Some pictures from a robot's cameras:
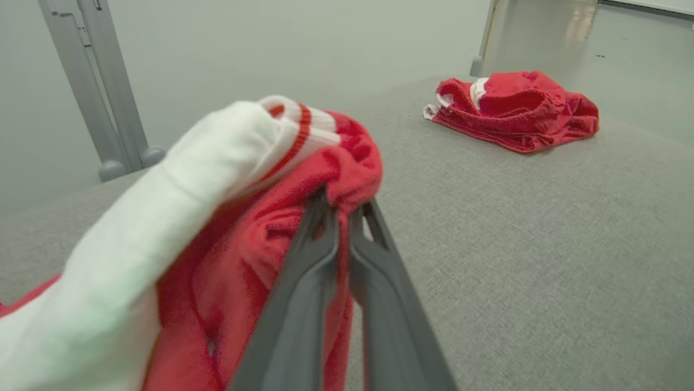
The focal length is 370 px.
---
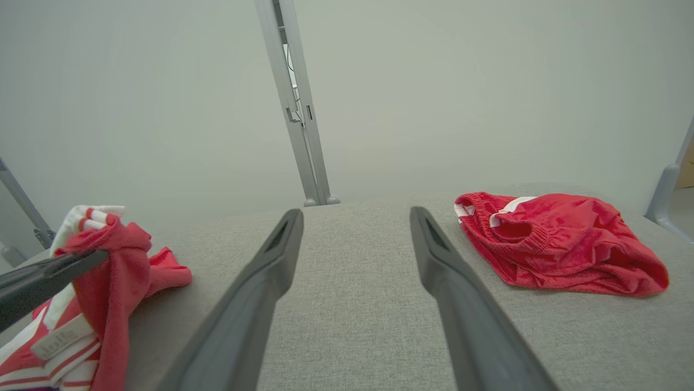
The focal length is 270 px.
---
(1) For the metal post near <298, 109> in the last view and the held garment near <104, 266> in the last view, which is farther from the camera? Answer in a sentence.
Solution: That's the metal post.
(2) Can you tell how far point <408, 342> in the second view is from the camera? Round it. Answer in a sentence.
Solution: I'd say 0.23 m.
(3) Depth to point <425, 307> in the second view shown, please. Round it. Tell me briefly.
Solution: Roughly 0.25 m from the viewpoint.
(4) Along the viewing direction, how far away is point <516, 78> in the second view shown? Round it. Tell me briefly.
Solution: Approximately 0.61 m.
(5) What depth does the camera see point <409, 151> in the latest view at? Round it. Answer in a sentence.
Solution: The camera is 0.71 m from point <409, 151> in the latest view.
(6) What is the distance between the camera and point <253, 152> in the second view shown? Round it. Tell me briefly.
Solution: About 0.74 m from the camera.
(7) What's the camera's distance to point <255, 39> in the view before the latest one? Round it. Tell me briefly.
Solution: Approximately 0.63 m.
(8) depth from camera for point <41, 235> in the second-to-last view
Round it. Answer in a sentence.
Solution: It's roughly 0.26 m from the lens.
